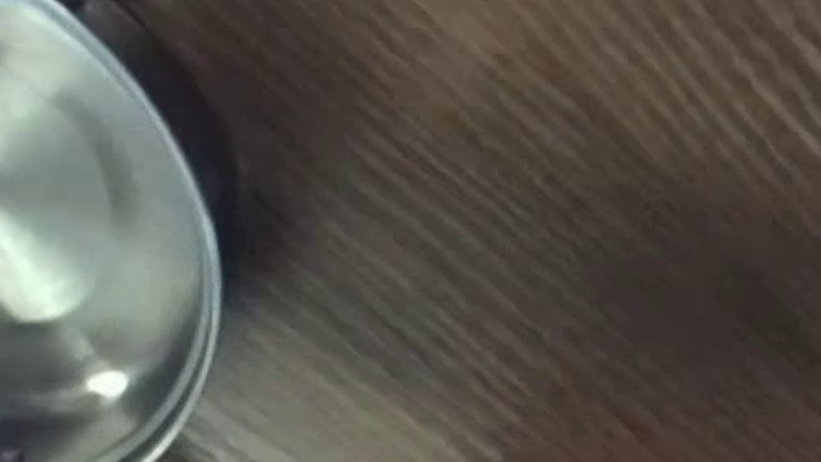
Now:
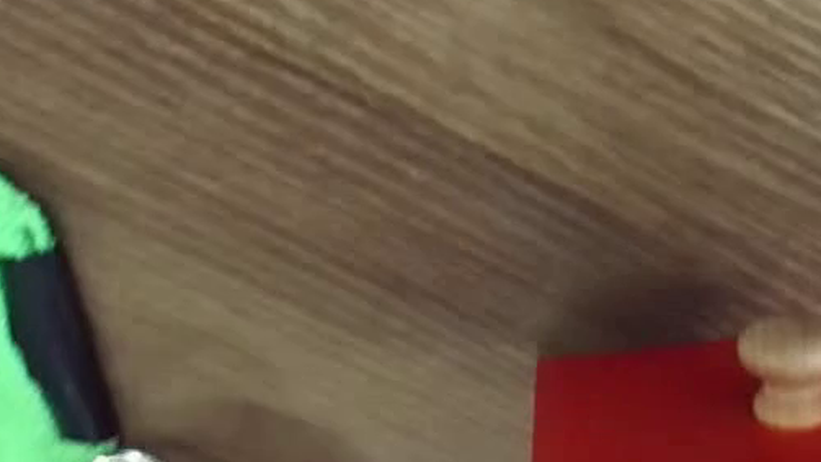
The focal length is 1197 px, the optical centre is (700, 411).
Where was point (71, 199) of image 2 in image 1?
out of view
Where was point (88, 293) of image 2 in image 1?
out of view
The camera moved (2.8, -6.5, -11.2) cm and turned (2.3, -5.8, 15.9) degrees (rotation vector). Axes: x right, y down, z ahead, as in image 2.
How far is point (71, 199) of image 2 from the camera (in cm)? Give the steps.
Match in image 1: out of view, so can't triangulate
Depth ~ 27.6 cm
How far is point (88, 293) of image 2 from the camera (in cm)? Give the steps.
Match in image 1: out of view, so can't triangulate
Depth ~ 28.6 cm
